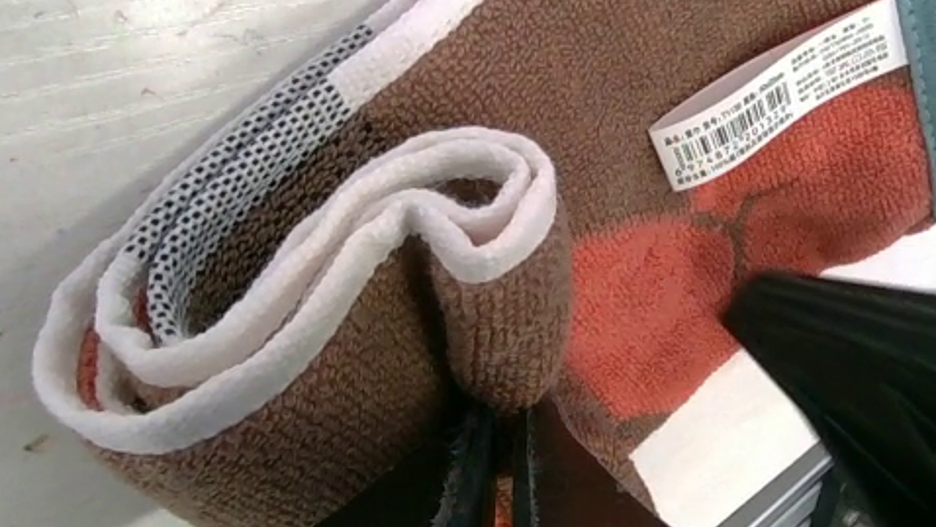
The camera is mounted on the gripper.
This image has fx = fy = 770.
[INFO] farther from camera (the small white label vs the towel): small white label
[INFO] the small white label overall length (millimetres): 56
